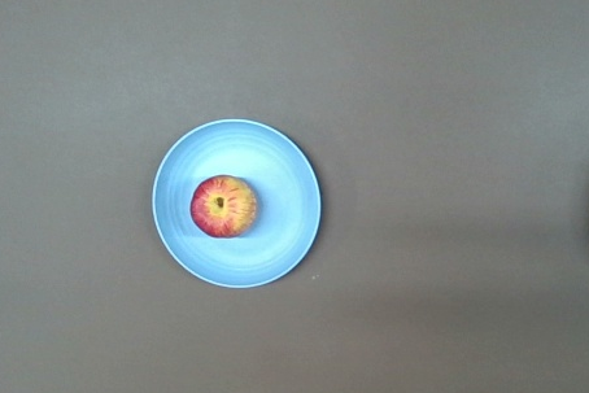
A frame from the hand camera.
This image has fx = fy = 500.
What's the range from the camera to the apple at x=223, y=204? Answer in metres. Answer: The camera is 0.556m from the apple at x=223, y=204.
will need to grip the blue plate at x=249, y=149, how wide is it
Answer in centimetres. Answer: I'd put it at 19.8cm.
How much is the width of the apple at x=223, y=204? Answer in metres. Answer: Probably around 0.072m.
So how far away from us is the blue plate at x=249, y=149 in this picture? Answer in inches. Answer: It's 23.5in away.
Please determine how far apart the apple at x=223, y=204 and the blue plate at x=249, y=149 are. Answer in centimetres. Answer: I get 8.3cm.
